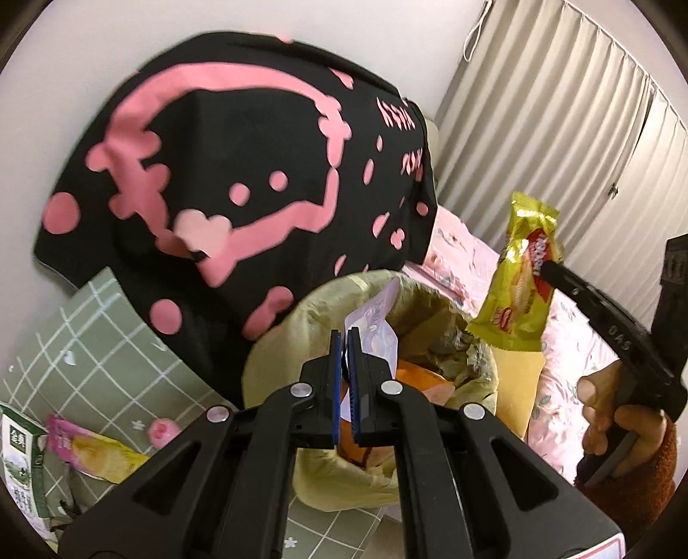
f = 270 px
Query: Let me know the depth of the spot at (198, 198). Answer in inches. Number only.
Result: 7.4
Query: Tell me the distance from the viewpoint to the spot at (347, 210). Answer in inches. Number only.
Result: 14.9
Query: How far apart are the spot at (198, 198) and the spot at (331, 274) in real space, point to point? Answer in inches. Number only.
Result: 10.7
Query: From this vantage point, how far off is the spot at (145, 224)? Answer in inches. Number only.
Result: 7.4
Query: Estimate depth: the spot at (474, 422). Answer in inches. Number only.
Result: 2.4
